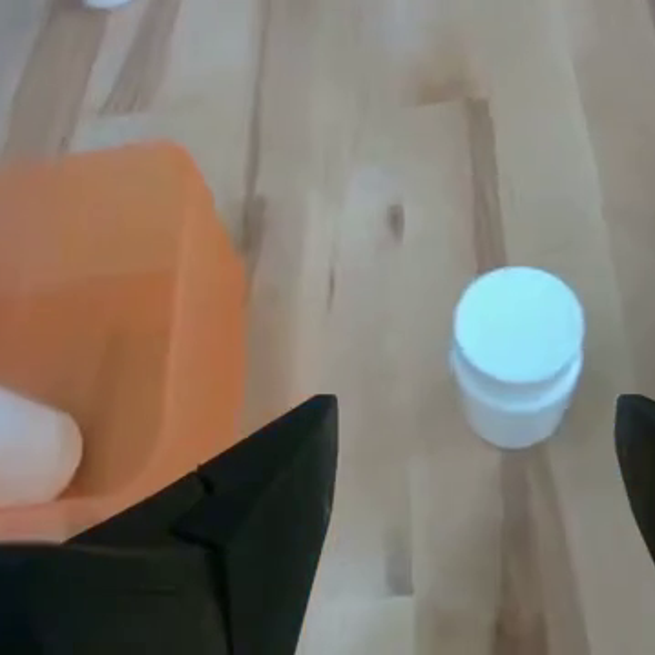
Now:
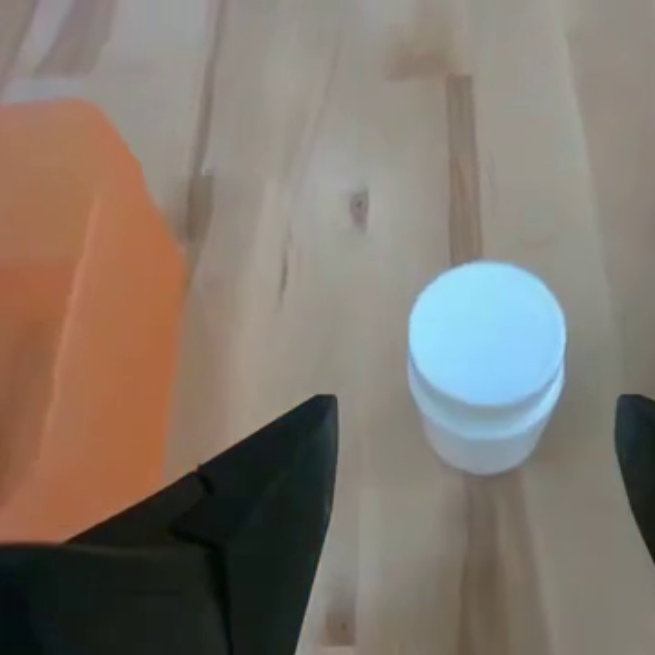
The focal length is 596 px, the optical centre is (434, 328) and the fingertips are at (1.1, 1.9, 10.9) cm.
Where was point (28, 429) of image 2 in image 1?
[122, 424]
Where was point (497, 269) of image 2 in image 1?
[525, 273]
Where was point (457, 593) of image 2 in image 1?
[497, 551]
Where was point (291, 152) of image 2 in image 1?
[331, 174]
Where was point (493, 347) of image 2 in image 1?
[525, 338]
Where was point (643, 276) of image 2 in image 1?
[648, 272]
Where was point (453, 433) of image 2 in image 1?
[494, 411]
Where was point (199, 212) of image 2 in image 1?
[253, 230]
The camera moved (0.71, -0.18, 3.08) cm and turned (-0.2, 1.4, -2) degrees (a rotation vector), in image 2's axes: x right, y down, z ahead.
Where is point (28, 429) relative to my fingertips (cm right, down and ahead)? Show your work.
Same point in image 1: (122, 424)
Lens distortion: small
Without the rotation = (122, 424) rotated by (0.2, -1.4, 2) degrees = (100, 412)
Shift in x = 100 - 28 = 72 px
Pixels from centre = 100 - 434 = -334 px
Depth = (focal length · move right - pixels from centre · move ahead) / shift = (596 · 0.71 - (-334) · 3.08) / 72 = (423.16 - (-1028.72)) / 72 = 1451.88 / 72 = 20.2 cm
Right of the camera ≈ -14.0 cm
Down from the camera ≈ 3.5 cm
Offset = (right, down, depth) - fingertips = (-14.0, 3.5, 20.2) - (1.1, 1.9, 10.9) = (-15.1, 1.6, 9.3) cm
If I closed now, would that point be between the fingertips? no
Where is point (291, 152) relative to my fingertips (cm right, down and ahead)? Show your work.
Same point in image 1: (331, 174)
Lens distortion: small
Without the rotation = (331, 174) rotated by (0.2, -1.4, 2) degrees = (321, 167)
Shift in x = 321 - 291 = 30 px
Pixels from centre = 321 - 434 = -113 px
Depth = (focal length · move right - pixels from centre · move ahead) / shift = (596 · 0.71 - (-113) · 3.08) / 30 = (423.16 - (-348.04)) / 30 = 771.2 / 30 = 25.7 cm
Right of the camera = (x - centre x) · depth / focal length = (291 - 434) · 25.7 / 596 = -6.2 cm
Down from the camera = (y - centre y) · depth / focal length = (152 - 328) · 25.7 / 596 = -7.6 cm
Offset = (right, down, depth) - fingertips = (-6.2, -7.6, 25.7) - (1.1, 1.9, 10.9) = (-7.3, -9.5, 14.8) cm
If I closed now, would that point be between the fingertips? no
